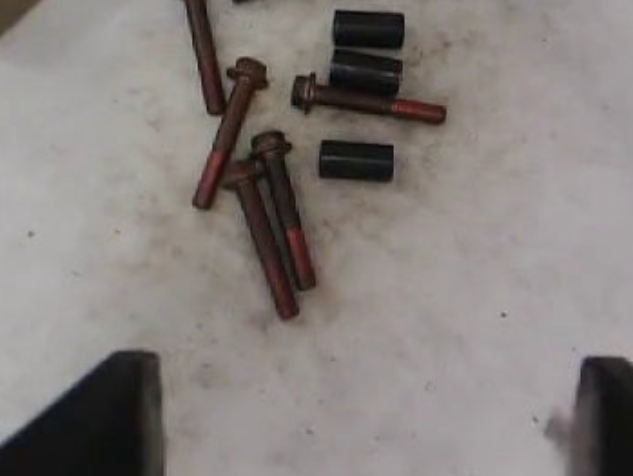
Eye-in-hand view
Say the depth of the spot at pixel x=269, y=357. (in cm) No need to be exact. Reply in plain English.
In this image, the depth of the spot at pixel x=269, y=357 is roughly 39 cm.
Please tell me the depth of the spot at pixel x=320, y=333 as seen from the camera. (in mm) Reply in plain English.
In camera coordinates, the spot at pixel x=320, y=333 has a depth of 396 mm.
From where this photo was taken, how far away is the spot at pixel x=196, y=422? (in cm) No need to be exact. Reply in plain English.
The depth of the spot at pixel x=196, y=422 is 38 cm.
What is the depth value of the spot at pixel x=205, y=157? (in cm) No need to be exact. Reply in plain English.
From the viewpoint of this photo, the spot at pixel x=205, y=157 is 41 cm away.
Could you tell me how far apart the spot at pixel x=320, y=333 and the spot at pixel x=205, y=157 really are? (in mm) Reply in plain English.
Straight-line distance, the spot at pixel x=320, y=333 to the spot at pixel x=205, y=157: 96 mm.
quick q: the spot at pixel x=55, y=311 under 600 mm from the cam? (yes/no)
Yes.
